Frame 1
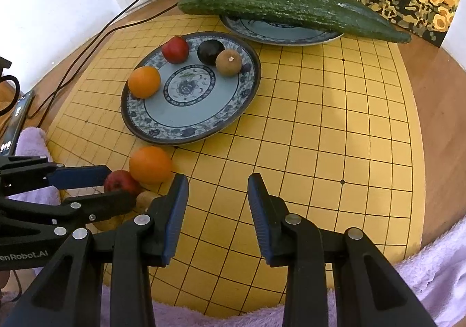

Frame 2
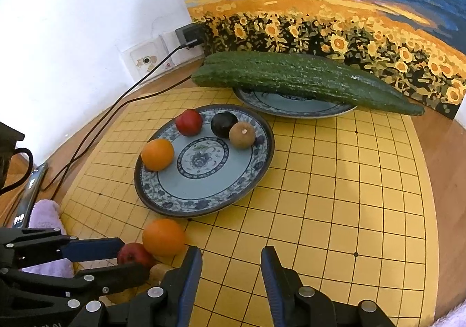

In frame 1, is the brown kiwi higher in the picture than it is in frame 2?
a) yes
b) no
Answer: a) yes
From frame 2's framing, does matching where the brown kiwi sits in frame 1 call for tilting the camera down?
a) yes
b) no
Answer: a) yes
